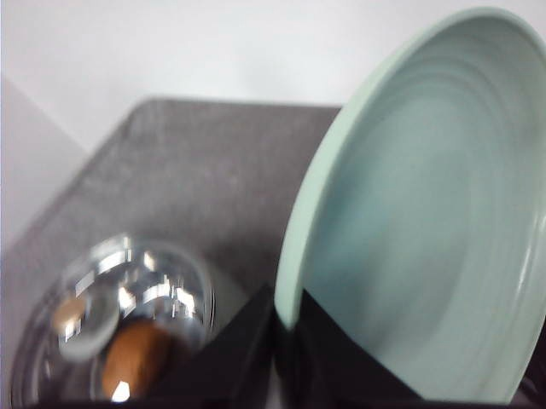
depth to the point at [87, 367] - 48.7 cm.
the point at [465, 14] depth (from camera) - 11.5 cm.
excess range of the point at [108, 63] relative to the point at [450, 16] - 81.2 cm.
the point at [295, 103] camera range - 75.4 cm.
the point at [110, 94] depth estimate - 103.6 cm.
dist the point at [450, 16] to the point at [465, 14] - 0.6 cm.
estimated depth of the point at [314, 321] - 9.7 cm.
